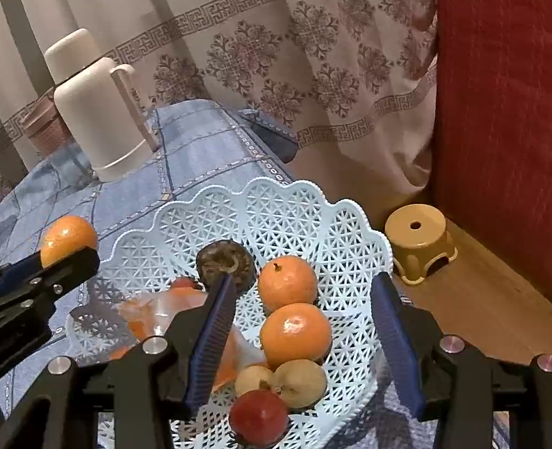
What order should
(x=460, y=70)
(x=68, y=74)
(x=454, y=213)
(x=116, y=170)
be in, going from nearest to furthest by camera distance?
1. (x=68, y=74)
2. (x=116, y=170)
3. (x=460, y=70)
4. (x=454, y=213)

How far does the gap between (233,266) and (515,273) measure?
3.257 ft

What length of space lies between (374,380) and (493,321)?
907mm

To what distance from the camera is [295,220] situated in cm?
24.8

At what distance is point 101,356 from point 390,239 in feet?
3.029

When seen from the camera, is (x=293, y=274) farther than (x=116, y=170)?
No

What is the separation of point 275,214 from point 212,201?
0.174ft

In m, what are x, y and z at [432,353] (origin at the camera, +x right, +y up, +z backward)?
(0.040, -0.034, -0.076)

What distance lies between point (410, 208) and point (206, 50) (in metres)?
0.789

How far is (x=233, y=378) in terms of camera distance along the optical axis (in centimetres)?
18.1

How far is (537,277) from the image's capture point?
75.7cm

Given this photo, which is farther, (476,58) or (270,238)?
(476,58)

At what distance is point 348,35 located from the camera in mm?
696

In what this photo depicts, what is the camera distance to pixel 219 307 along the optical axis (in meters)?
0.106

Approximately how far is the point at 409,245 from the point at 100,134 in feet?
2.807

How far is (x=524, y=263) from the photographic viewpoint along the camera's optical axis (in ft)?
2.609

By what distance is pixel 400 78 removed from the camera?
2.671 ft

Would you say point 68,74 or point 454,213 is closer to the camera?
point 68,74

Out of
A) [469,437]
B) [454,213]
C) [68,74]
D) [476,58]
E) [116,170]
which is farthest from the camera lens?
[454,213]

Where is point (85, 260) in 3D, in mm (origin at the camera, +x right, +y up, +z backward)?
(-112, -23, -174)

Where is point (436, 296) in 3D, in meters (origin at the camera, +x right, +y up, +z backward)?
(0.482, -0.229, -0.929)

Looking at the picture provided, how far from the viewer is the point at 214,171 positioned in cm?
39.4

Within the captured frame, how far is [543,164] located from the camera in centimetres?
62.4
